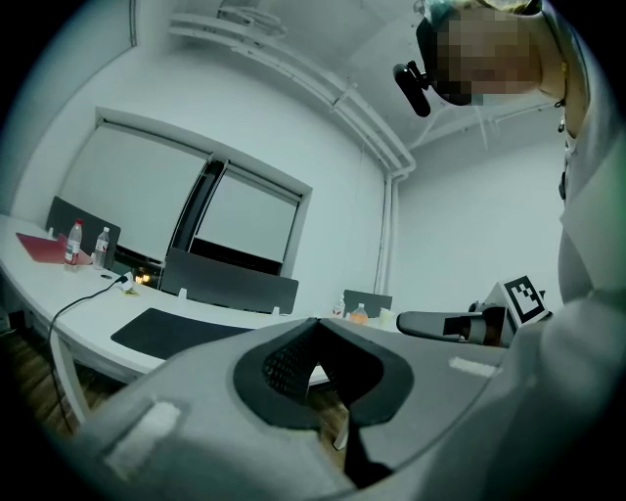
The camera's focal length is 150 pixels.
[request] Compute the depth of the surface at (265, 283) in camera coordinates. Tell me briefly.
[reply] Roughly 33.5 inches.
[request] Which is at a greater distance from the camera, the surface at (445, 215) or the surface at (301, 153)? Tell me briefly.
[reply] The more distant is the surface at (445, 215).
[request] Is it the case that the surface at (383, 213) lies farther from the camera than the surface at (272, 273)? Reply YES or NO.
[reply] YES.
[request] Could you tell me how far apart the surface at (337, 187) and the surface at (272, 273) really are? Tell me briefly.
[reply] ~39.5 inches
